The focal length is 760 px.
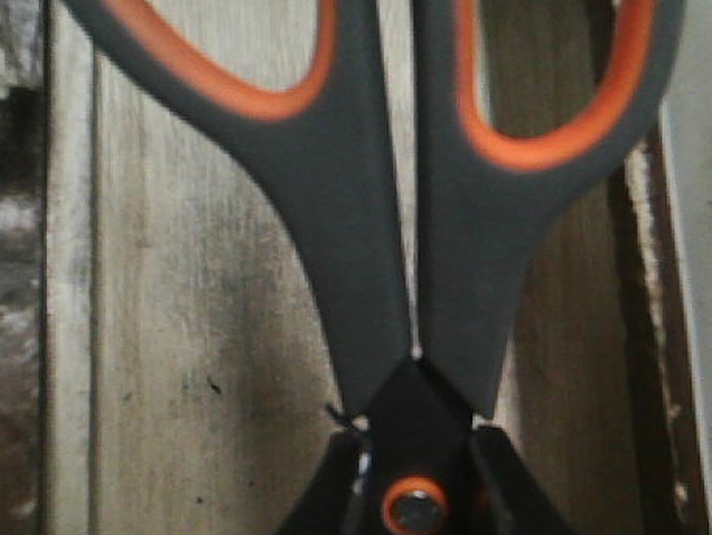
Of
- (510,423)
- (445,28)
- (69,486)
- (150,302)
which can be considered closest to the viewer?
(445,28)

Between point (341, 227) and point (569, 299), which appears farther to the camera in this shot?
point (569, 299)

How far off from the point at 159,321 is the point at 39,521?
58 millimetres

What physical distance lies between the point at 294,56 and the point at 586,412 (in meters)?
0.156

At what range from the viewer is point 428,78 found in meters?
0.087

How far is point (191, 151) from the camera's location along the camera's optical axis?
0.231 m

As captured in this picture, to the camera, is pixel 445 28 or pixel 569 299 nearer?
pixel 445 28

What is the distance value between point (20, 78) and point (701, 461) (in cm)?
19.0

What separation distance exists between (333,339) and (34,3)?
5.92 inches

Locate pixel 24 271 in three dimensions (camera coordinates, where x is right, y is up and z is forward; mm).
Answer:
(-82, -1, 196)

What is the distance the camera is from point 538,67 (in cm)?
27.2

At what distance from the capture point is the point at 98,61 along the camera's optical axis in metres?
0.226

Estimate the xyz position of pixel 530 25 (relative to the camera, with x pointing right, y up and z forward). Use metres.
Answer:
(0.063, 0.087, 0.273)

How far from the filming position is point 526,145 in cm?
9.1

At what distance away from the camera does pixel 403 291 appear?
0.317ft

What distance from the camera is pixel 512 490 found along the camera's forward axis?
9.2 centimetres

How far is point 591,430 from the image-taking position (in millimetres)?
259

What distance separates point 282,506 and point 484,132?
6.45 inches

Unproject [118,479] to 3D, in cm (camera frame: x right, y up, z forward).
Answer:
(-6.3, -5.7, 20.9)

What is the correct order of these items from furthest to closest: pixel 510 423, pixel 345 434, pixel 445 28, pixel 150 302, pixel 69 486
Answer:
pixel 510 423
pixel 150 302
pixel 69 486
pixel 345 434
pixel 445 28

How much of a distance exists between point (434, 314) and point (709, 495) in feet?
0.377

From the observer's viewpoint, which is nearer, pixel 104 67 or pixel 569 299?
pixel 104 67

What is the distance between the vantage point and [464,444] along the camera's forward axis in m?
0.102
